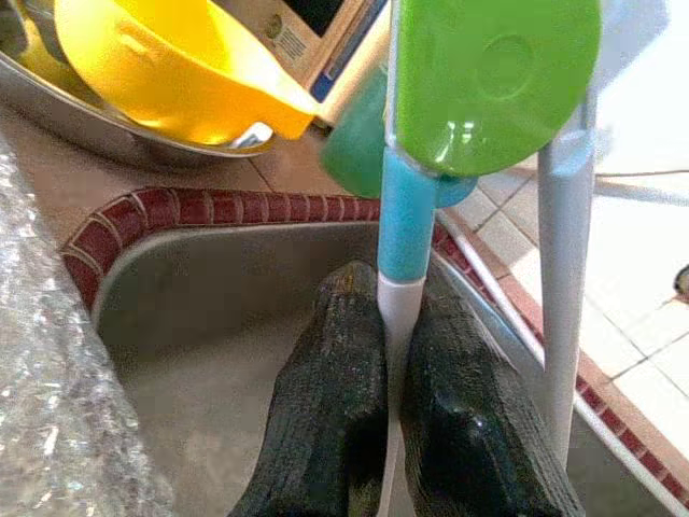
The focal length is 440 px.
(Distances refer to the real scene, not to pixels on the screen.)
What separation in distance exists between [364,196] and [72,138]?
21.0 cm

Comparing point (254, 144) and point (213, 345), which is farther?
point (213, 345)

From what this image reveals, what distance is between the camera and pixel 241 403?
324mm

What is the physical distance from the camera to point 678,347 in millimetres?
375

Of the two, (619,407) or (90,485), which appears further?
(619,407)

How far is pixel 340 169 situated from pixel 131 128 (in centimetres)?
17.7

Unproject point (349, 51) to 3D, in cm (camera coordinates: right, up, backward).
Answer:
(0.5, 15.1, -32.5)

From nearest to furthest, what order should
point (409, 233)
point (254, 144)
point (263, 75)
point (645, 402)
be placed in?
1. point (409, 233)
2. point (254, 144)
3. point (263, 75)
4. point (645, 402)

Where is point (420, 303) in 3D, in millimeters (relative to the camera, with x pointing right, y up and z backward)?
(13, -9, -73)

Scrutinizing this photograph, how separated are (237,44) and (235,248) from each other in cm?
12.5

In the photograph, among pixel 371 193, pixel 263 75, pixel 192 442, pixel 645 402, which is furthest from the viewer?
pixel 645 402

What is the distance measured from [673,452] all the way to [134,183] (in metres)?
0.457

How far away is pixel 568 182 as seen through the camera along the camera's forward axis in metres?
0.069

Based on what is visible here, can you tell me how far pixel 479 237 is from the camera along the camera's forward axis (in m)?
0.463

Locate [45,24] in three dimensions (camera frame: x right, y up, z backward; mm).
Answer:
(-137, 105, -200)

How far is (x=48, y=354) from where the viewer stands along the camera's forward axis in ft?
0.326

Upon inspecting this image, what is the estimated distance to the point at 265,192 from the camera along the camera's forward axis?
261 mm

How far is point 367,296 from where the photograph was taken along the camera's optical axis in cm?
7.4

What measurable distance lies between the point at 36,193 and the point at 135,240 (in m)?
0.041

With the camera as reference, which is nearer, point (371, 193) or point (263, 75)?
point (263, 75)

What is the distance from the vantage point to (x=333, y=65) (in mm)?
333

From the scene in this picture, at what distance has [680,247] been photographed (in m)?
0.368

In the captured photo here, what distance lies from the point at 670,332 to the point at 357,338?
426 mm
